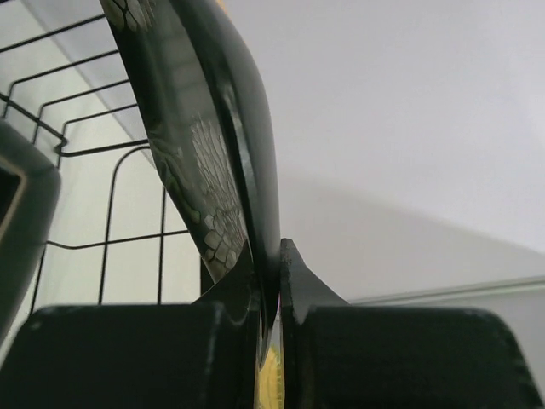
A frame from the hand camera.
- measured distance the surface at (249, 31) to the surface at (316, 208): 34 cm
- measured distance the surface at (172, 319) to the surface at (162, 236): 47 cm
- measured distance the surface at (31, 358) to the surface at (29, 231): 22 cm
- the surface at (316, 208) distance to camera: 61 cm
- the surface at (296, 175) distance to camera: 54 cm
- depth to the surface at (31, 358): 3 cm
- depth of the surface at (249, 31): 35 cm
- the surface at (29, 231) depth: 21 cm
